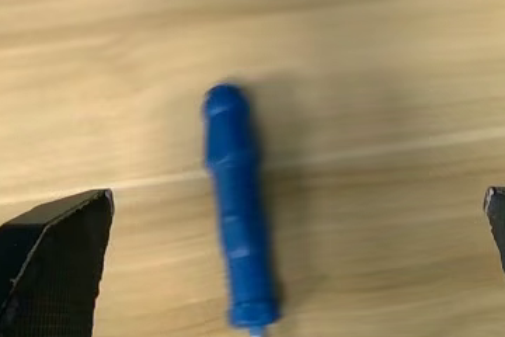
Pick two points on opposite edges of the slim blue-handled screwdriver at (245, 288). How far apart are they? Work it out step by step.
True span ~ 1.5 cm
Opposite edges: (230, 291), (273, 285)
Span in pixels = sqrt((273 - 230)**2 + (291 - 285)**2) = 43 px
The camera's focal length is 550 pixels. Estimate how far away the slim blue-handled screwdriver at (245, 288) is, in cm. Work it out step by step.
Depth = focal length * true span / span in pixels = 550 * 1.5 / 43 = 19.2 cm
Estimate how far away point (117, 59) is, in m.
0.235
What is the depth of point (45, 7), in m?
0.246
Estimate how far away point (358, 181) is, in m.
0.210
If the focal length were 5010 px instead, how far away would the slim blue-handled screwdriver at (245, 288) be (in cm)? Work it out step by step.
Depth = focal length * true span / span in pixels = 5010 * 1.5 / 43 = 174.8 cm
